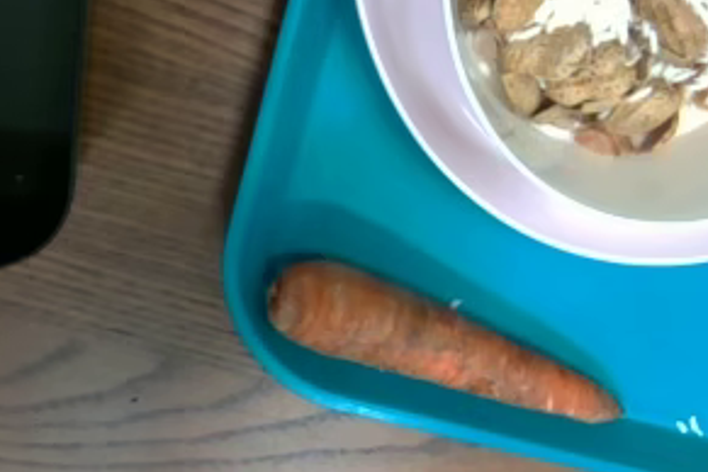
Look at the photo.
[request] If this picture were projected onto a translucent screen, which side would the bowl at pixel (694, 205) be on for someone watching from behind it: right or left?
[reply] Left.
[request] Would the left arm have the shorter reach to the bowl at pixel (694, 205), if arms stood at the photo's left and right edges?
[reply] No.
